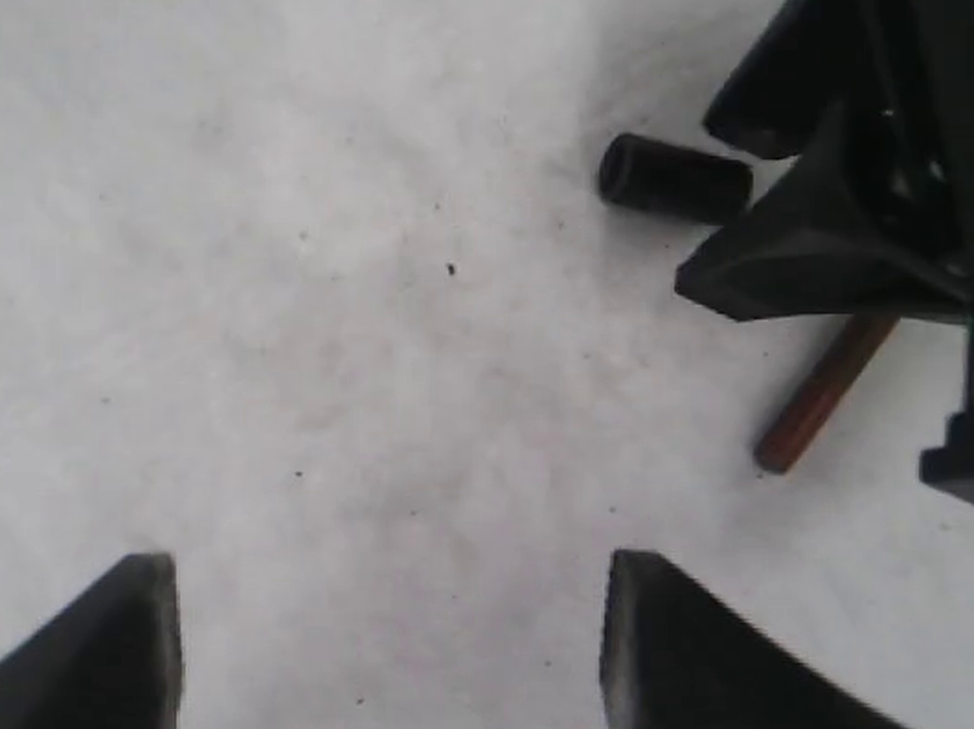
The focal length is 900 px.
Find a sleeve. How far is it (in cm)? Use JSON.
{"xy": [673, 177], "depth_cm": 21.9}
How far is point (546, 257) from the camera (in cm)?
22.3
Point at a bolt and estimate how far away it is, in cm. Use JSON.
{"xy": [824, 395], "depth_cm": 22.5}
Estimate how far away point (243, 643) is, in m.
0.198
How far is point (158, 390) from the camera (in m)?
0.201
